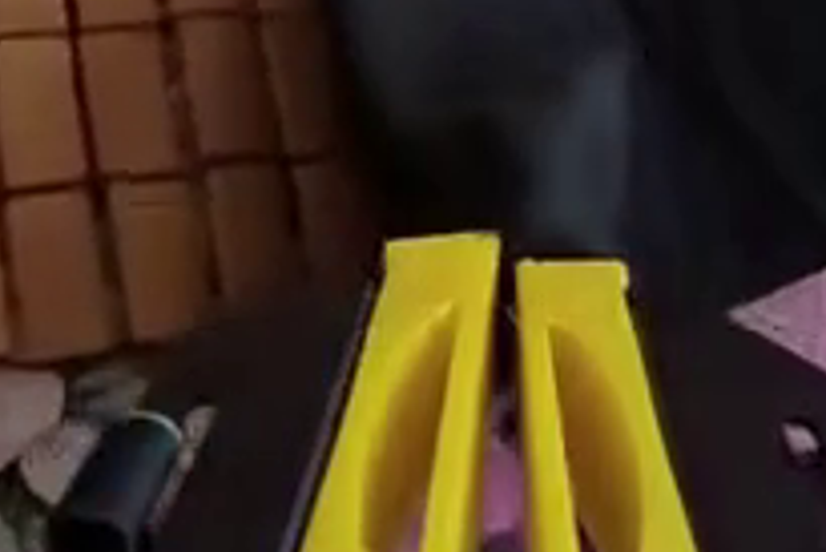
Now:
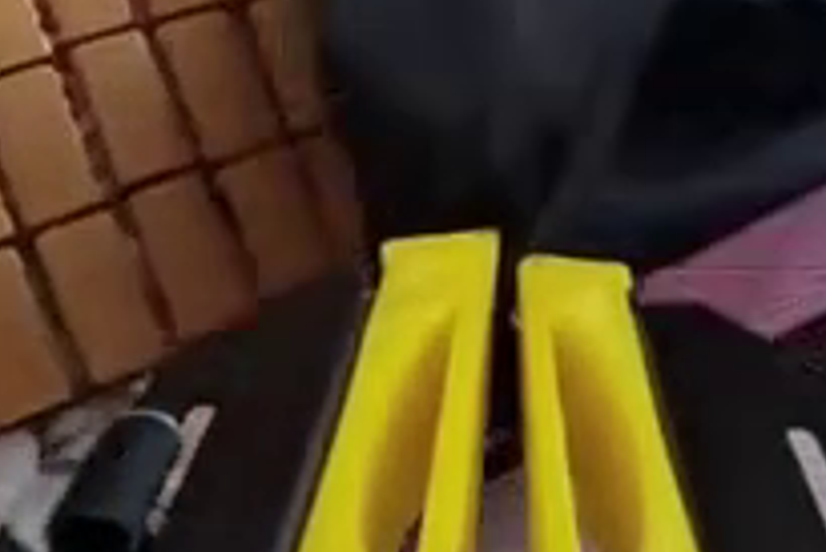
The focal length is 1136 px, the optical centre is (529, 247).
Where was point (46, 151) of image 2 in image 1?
[133, 109]
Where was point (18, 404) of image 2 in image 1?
[55, 344]
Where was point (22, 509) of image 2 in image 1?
[36, 452]
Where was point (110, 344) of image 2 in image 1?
[157, 307]
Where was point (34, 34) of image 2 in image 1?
out of view
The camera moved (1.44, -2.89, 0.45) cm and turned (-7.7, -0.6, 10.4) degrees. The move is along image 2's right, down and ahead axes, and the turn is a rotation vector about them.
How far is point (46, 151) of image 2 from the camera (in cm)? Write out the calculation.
In image 1: (133, 109)
Lens distortion: too large to triangulate
Depth by eye ≈ 26.5 cm
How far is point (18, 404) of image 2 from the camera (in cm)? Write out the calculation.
In image 1: (55, 344)
Lens distortion: too large to triangulate
Depth by eye ≈ 25.0 cm
